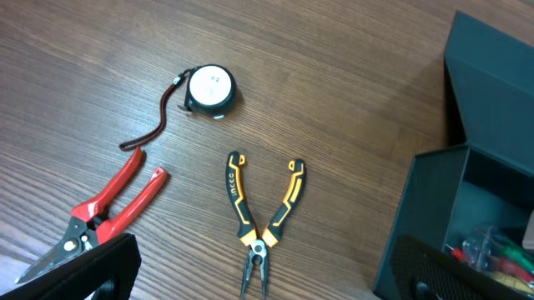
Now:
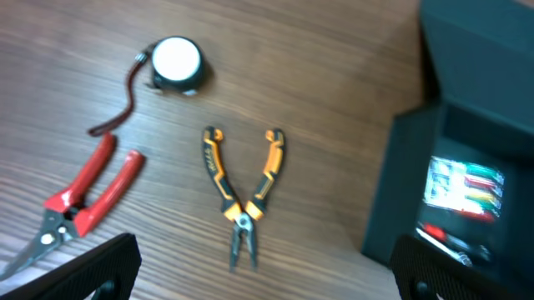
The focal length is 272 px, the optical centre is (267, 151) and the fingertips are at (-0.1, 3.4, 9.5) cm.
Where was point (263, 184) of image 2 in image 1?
[281, 212]
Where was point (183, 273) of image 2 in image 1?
[194, 294]
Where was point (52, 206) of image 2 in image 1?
[78, 214]
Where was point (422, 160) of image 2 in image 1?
[446, 199]
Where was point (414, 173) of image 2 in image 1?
[436, 212]
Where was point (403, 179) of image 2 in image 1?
[423, 220]
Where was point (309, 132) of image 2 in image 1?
[330, 164]
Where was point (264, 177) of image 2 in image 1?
[283, 205]
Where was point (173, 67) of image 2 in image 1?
[207, 93]
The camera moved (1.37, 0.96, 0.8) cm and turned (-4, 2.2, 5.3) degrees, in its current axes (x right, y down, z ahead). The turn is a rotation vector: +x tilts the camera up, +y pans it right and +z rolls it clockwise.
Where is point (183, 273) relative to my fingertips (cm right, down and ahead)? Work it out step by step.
In image 1: (194, 294)
Lens distortion: small
Corrected for the turn = (194, 294) rotated by (4, -2.2, -5.3) degrees = (198, 278)
Disparity in x = 198 - 183 = 15 px
Pixels from centre = 198 - 267 = -69 px
Depth = (focal length × move right - pixels from centre × move ahead) / disparity = (272 × 1.37 - (-69) × 0.8) / 15 = (372.64 - (-55.2)) / 15 = 427.84 / 15 = 28.5 cm
Right of the camera ≈ -8.9 cm
Down from the camera ≈ 13.0 cm
From the fingertips = (right, down, depth) - fingertips = (-8.9, 13.0, 28.5) - (-0.1, 3.4, 9.5) = (-8.8, 9.6, 19.0) cm
Is that point where the fingertips would close? no
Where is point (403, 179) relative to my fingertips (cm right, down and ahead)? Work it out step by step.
In image 1: (423, 220)
Lens distortion: small
Corrected for the turn = (423, 220) rotated by (4, -2.2, -5.3) degrees = (412, 185)
Disparity in x = 412 - 403 = 9 px, too small to triangulate
Depth by eye ≈ 29.3 cm
Right of the camera ≈ 14.8 cm
Down from the camera ≈ 3.1 cm
From the fingertips = (right, down, depth) - fingertips = (14.8, 3.1, 29.3) - (-0.1, 3.4, 9.5) = (14.9, -0.3, 19.8) cm
Is that point where the fingertips would close? no
